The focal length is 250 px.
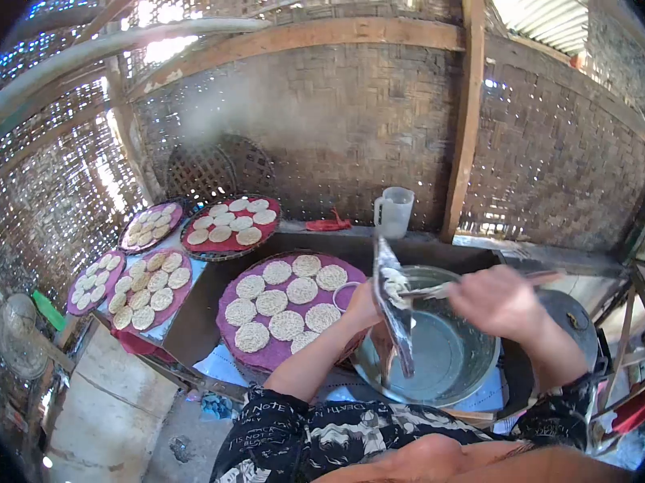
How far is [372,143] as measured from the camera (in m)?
0.765

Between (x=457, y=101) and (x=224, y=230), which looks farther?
(x=224, y=230)

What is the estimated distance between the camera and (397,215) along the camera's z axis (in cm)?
85.8

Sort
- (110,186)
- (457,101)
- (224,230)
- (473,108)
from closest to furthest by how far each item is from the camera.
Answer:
(473,108)
(457,101)
(224,230)
(110,186)

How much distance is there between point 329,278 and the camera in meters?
0.645

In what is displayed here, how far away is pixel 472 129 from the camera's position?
1.849 feet

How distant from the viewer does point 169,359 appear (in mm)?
641

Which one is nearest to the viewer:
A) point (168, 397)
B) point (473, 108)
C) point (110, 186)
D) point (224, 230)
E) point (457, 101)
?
point (473, 108)

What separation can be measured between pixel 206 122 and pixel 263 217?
0.491m

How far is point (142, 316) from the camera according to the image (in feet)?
1.758

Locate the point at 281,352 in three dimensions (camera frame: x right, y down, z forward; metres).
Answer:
(-0.092, 0.242, 0.498)

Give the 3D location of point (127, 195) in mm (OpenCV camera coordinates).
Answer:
(-1058, -248, 1015)

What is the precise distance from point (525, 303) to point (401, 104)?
667 millimetres

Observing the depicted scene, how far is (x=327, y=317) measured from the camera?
21.91 inches

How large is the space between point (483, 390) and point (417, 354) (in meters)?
0.251

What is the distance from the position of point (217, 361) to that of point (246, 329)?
271 millimetres

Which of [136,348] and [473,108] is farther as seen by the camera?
[136,348]

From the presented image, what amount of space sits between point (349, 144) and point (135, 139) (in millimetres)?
1063

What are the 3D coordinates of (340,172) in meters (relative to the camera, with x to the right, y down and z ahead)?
(0.063, -0.250, 0.869)

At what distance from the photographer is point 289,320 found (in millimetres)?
559

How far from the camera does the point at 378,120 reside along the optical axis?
2.303ft

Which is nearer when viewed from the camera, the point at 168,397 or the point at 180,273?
the point at 180,273

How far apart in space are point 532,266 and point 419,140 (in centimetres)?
69.8
